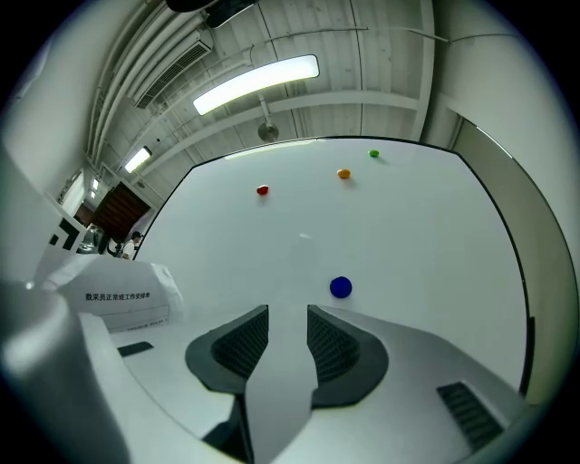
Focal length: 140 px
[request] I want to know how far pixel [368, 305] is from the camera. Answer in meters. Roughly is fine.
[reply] Approximately 0.16 m
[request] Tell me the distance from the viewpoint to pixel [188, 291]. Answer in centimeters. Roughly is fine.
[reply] Approximately 23 cm
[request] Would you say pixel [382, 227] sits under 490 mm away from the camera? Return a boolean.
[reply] True
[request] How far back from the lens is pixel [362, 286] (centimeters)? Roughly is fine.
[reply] Approximately 17 cm
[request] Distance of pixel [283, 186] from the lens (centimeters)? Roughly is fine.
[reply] Approximately 32 cm
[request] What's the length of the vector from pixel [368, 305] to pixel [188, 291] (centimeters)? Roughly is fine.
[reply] Approximately 32 cm
